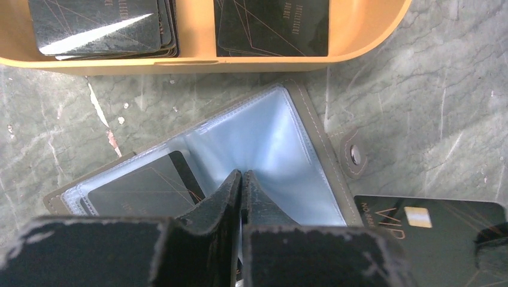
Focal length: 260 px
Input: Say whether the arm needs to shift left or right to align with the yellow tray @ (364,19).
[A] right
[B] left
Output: [A] right
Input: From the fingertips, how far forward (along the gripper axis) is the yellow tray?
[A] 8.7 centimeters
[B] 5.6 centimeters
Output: [B] 5.6 centimeters
